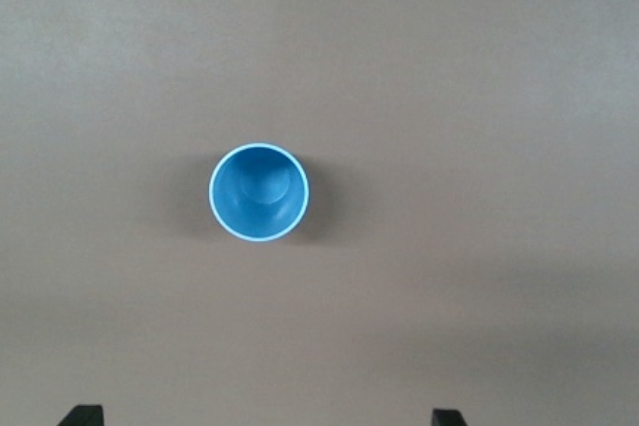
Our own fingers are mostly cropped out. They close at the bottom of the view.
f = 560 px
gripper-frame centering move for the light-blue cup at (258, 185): left 3 cm, up 5 cm
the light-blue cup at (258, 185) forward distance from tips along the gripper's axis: 39 cm
